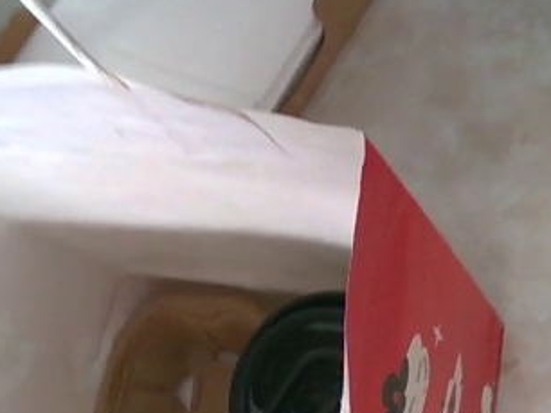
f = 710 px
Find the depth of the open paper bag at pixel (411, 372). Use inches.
Around 8 in.

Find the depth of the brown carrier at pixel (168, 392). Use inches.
Around 17 in.

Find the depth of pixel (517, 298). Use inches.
Around 15 in.

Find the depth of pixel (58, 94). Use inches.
Around 8 in.

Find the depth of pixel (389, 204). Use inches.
Around 7 in.

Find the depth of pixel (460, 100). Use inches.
Around 17 in.

